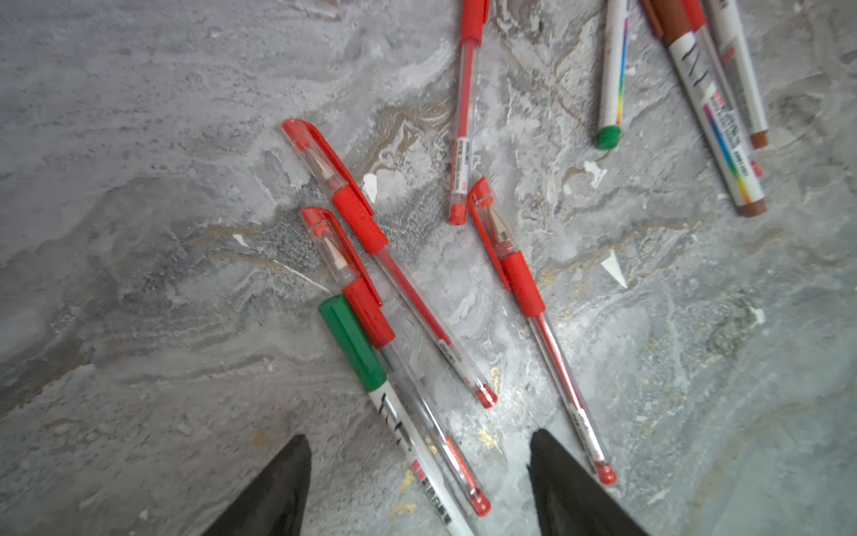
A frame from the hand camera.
Q1. I need to center on the green cap. Shift left or right?
A1. left

Q2. State the lateral offset of the green-capped marker with respect to the gripper tips. (in cm)
A2. left 0.8 centimetres

Q3. Looking down the gripper's axis, how far ahead of the tips is the green cap? (in cm)
A3. 3.7 centimetres

Q4. What vertical jog, in the gripper's frame, puts the fingertips in line with the green cap? (in cm)
A4. up 0.7 centimetres

